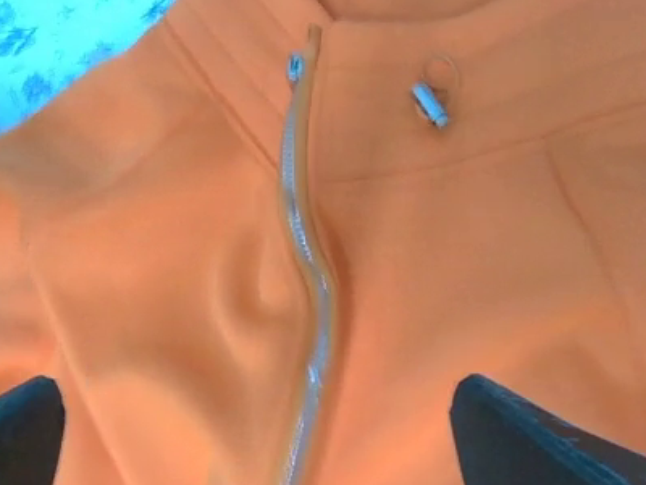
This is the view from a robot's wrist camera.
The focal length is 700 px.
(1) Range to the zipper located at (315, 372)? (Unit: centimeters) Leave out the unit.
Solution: 32.3
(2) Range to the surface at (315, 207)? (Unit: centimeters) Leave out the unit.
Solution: 33.2
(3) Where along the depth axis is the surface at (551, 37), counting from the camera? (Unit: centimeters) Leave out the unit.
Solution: 30.4
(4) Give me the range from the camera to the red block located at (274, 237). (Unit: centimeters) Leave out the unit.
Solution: not visible
